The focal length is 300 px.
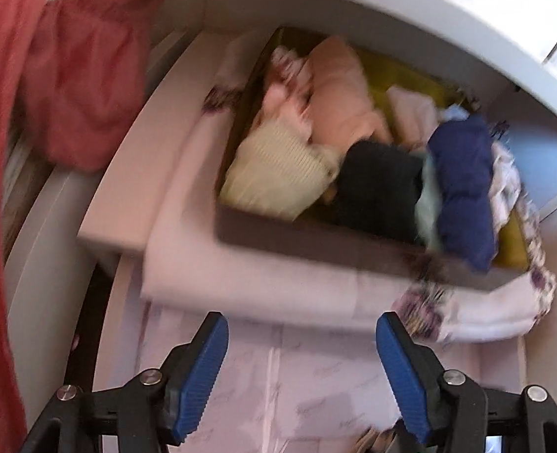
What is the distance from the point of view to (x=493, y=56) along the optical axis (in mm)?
164

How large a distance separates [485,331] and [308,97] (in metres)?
0.28

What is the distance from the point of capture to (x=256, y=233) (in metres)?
0.19

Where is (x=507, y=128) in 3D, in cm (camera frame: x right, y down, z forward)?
(37.3, -16.5, 37.6)

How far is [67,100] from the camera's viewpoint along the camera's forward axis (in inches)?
6.99

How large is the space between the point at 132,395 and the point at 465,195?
23.4cm

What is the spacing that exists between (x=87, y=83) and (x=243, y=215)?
174 millimetres

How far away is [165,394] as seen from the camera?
0.07 m

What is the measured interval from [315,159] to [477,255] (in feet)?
0.44

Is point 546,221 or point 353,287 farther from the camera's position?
point 546,221

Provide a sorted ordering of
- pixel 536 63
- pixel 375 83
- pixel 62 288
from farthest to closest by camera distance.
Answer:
pixel 375 83 > pixel 62 288 > pixel 536 63

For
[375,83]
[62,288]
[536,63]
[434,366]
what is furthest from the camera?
[375,83]

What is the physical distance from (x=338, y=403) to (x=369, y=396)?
38 millimetres

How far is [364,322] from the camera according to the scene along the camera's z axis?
0.22 meters

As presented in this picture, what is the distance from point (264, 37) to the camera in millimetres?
336

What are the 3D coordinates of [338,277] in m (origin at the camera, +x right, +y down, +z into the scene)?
(0.044, 0.038, 0.221)

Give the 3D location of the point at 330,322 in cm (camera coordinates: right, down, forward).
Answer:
(3.8, 7.1, 21.7)

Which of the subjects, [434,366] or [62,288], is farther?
[62,288]

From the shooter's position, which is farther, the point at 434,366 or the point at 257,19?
the point at 257,19

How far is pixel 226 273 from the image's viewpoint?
206 mm

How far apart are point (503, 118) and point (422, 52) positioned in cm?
18.2

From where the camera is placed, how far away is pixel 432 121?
0.26 meters

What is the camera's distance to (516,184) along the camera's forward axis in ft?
0.76
